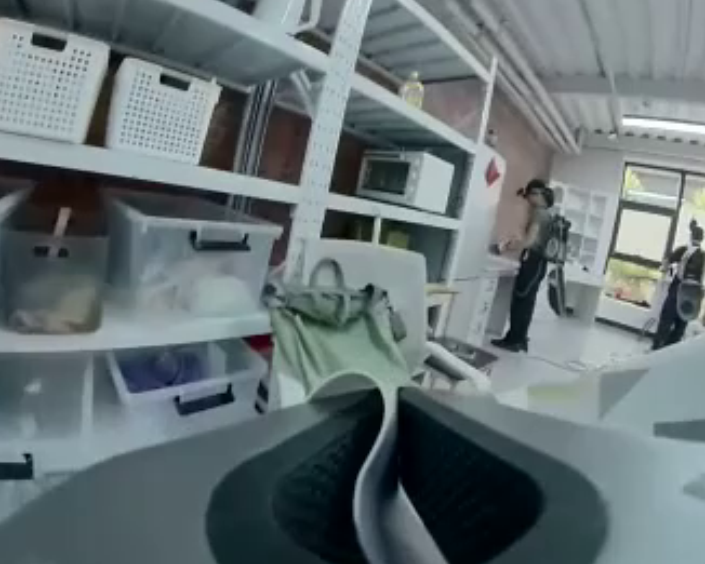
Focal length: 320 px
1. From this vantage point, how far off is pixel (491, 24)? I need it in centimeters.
~171.2 cm.
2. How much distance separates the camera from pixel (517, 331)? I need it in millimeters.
~2662 mm.
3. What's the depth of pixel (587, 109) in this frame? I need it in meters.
~3.188 m.
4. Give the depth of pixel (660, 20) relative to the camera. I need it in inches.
~50.5 in.
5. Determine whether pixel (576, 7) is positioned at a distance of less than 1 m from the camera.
No.
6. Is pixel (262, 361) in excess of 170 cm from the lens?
No.
